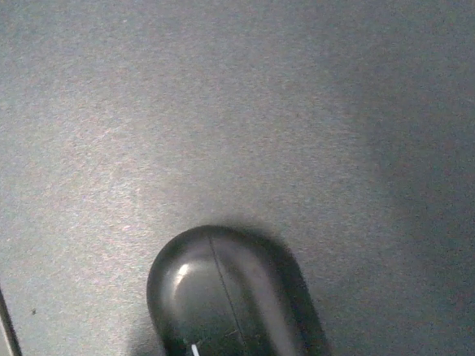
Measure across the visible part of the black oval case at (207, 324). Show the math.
Physical size: about 3.9 cm
Endpoints: (162, 341), (287, 297)
Apparent size = sqrt((287 - 162)^2 + (341 - 297)^2) = 133 px
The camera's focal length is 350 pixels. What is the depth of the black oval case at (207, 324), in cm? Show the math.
Depth = focal length * physical size / apparent size = 350 * 3.9 / 133 = 10.3 cm
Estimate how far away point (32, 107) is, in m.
0.129
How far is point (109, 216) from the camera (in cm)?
12.3
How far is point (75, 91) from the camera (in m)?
0.127
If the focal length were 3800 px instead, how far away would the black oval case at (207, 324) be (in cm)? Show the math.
Depth = focal length * physical size / apparent size = 3800 * 3.9 / 133 = 111.4 cm
